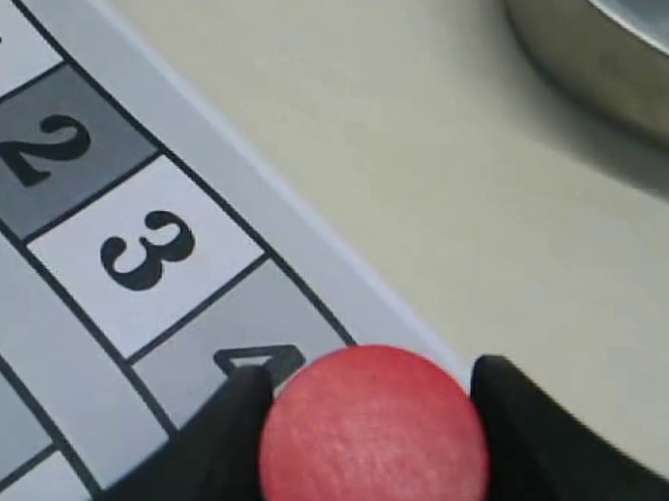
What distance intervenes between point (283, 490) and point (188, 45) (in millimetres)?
162

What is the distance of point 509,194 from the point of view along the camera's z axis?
204 mm

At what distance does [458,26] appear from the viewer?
0.24 metres

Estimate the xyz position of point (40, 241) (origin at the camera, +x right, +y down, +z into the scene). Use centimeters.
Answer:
(-7.6, -0.2, 18.2)

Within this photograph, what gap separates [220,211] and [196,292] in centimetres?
2.5

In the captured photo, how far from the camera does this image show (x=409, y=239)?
19.3 centimetres

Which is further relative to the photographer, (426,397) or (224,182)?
(224,182)

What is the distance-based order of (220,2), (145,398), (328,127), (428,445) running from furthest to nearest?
(220,2)
(328,127)
(145,398)
(428,445)

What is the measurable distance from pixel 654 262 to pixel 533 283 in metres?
0.04

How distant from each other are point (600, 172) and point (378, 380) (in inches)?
5.36

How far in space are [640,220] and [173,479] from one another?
0.17 meters

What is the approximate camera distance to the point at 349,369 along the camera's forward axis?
0.11 meters

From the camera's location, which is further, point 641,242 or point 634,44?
point 641,242

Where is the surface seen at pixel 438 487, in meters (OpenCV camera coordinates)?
(0.015, 0.033, 0.097)

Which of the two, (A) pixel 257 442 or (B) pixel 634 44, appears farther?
(B) pixel 634 44

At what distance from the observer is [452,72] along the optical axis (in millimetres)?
226

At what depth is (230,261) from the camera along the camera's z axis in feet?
0.60

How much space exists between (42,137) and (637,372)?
0.17m

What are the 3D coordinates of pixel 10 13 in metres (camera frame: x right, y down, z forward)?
(-0.100, -0.074, 0.219)

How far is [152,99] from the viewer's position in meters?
0.21

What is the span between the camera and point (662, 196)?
0.21 m

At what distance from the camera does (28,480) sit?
0.15 meters

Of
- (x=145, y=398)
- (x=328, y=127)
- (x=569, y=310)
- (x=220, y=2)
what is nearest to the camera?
(x=145, y=398)
